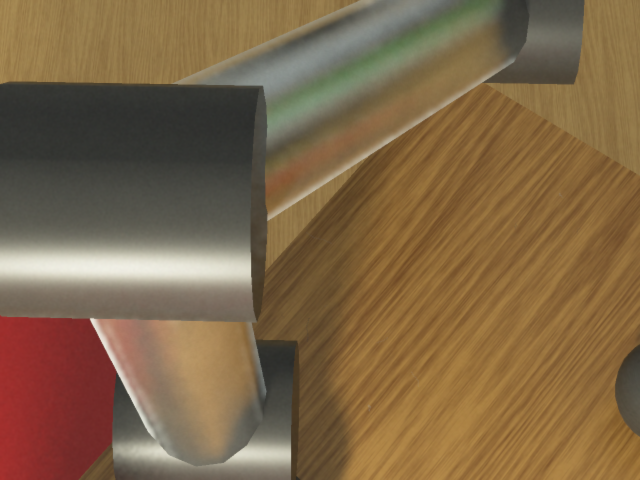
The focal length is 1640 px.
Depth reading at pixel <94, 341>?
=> 87.4 cm
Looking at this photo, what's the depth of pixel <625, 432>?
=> 84.1 cm
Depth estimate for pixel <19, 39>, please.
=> 182.4 cm
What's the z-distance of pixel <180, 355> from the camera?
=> 50.2 cm
